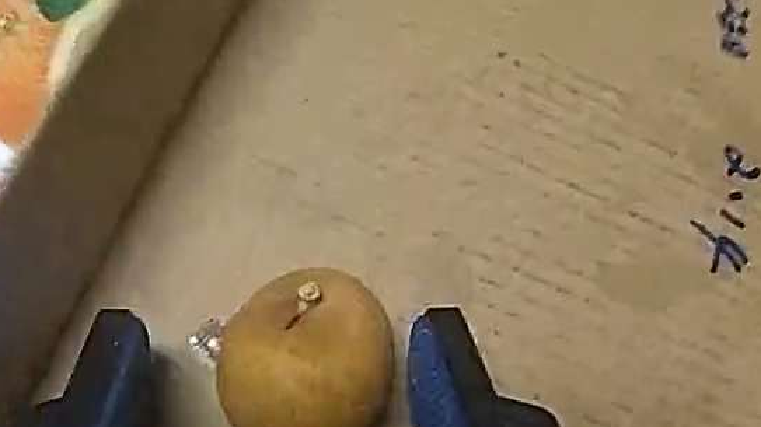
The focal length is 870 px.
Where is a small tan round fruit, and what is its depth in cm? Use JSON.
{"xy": [307, 364], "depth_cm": 11.3}
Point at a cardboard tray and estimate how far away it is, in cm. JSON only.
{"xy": [425, 48], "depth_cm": 16.3}
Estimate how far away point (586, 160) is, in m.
0.156
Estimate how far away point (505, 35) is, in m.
0.166
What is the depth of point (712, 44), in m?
0.171
